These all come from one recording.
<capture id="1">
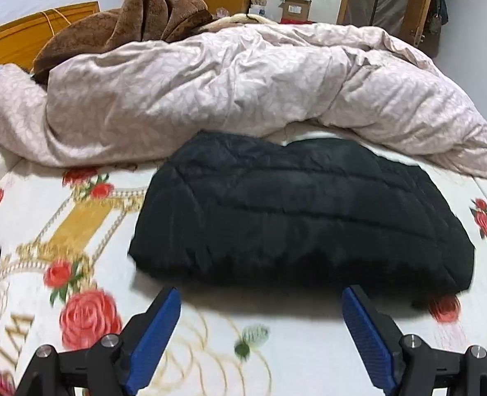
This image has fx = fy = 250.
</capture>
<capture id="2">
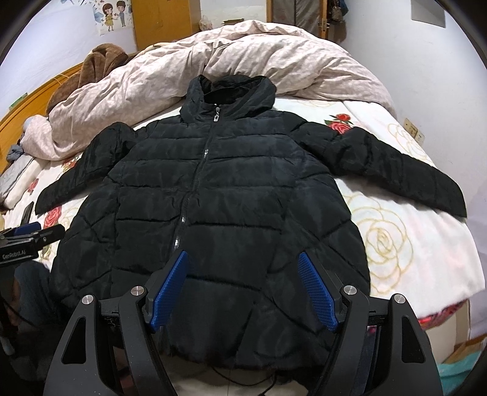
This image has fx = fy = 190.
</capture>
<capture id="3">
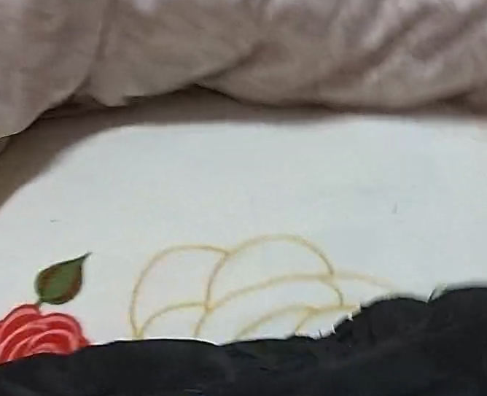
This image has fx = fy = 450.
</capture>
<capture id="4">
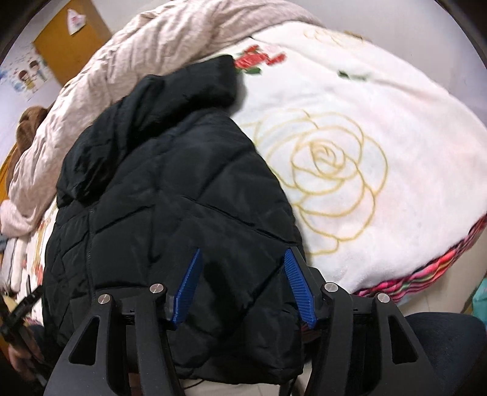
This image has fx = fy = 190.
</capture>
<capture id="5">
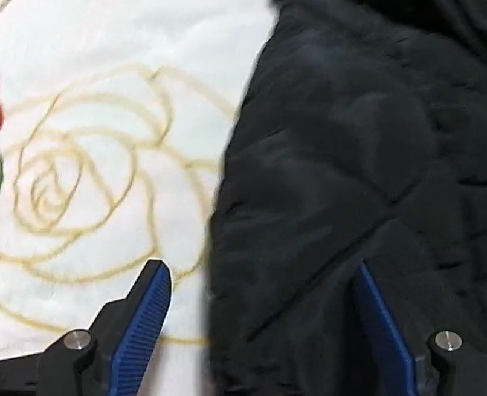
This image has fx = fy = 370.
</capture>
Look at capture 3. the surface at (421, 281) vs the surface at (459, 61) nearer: The surface at (421, 281)
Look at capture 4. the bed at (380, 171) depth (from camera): 14.6 cm
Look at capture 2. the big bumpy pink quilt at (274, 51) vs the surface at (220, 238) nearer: The surface at (220, 238)
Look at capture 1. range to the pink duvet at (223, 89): 46.4 cm
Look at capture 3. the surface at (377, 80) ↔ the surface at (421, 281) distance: 20.4 cm
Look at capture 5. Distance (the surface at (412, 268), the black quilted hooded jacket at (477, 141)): 10.1 cm
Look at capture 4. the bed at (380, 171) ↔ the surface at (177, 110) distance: 26.6 cm
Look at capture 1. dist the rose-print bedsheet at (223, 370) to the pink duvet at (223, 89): 46.3 cm
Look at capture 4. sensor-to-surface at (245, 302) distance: 11.7 cm
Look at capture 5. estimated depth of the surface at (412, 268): 13.6 cm
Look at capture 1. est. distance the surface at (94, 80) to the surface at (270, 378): 53.7 cm
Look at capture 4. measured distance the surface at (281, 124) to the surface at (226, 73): 13.9 cm
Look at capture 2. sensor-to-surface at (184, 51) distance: 50.0 cm
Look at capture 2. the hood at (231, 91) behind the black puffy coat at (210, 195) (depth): 16.4 cm
